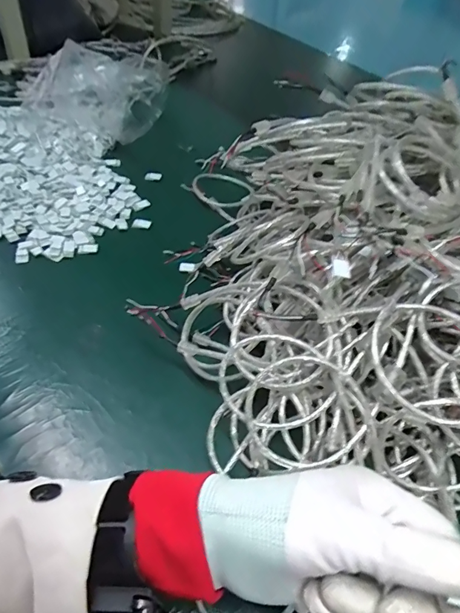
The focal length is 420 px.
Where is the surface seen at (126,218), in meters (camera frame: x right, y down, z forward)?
(-0.130, -0.110, 0.526)

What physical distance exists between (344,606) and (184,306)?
24.5 centimetres

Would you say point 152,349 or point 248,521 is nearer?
point 248,521

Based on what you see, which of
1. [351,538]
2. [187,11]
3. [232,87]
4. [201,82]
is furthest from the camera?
[232,87]

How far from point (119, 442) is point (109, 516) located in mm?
115

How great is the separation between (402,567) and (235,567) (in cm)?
8.0

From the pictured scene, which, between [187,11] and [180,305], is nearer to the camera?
[180,305]

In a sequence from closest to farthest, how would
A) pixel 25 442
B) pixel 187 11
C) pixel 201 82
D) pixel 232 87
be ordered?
pixel 25 442, pixel 201 82, pixel 187 11, pixel 232 87

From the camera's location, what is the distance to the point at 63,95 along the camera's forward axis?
60.2cm

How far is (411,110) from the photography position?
407 mm

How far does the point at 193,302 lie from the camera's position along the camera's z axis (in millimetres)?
374

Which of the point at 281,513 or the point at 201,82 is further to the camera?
the point at 201,82

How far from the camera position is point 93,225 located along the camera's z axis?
0.51 metres

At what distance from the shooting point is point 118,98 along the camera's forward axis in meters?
0.63

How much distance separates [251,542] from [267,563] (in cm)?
1.2

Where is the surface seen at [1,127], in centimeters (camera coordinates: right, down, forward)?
(-33.2, -26.1, 61.1)

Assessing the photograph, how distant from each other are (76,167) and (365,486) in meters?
0.54

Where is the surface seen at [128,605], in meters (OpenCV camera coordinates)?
(-0.054, 0.159, 0.223)

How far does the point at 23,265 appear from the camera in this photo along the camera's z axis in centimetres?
46.1

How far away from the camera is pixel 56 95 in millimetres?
592

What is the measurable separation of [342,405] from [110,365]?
19.8cm

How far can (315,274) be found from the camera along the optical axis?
0.35 meters

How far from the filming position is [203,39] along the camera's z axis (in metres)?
1.03
